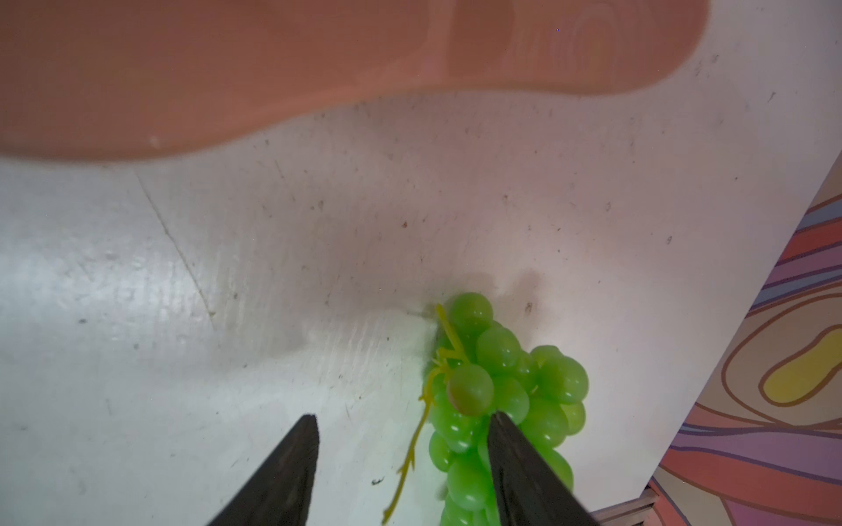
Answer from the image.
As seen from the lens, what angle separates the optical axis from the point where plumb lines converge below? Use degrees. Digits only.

33

